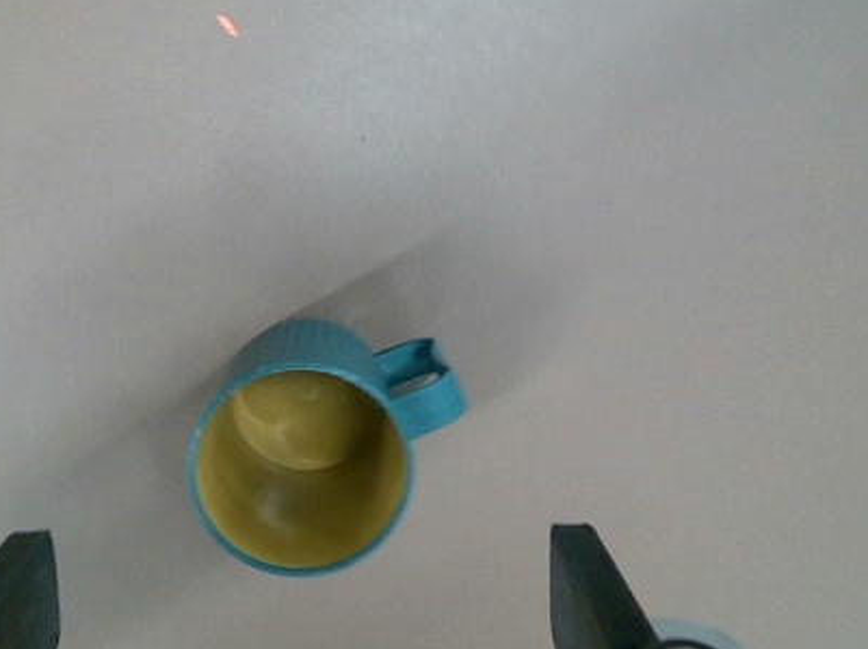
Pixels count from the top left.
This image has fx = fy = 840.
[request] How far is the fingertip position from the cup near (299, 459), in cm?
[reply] That's about 23.5 cm.
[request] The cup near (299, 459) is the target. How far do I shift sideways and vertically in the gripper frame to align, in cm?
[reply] The gripper should go 1.6 cm left and 7.1 cm down.
